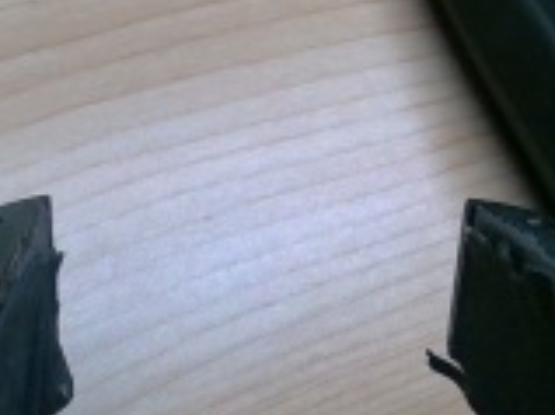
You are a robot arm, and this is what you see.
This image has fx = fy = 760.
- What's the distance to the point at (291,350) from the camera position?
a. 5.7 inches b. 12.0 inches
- a
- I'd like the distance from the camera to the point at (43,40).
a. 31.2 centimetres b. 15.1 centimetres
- b
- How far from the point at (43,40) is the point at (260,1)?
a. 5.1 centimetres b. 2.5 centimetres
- a
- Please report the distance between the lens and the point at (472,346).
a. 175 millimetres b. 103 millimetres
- b
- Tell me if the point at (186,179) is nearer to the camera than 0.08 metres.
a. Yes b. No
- b
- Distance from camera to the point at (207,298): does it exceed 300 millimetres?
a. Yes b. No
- b
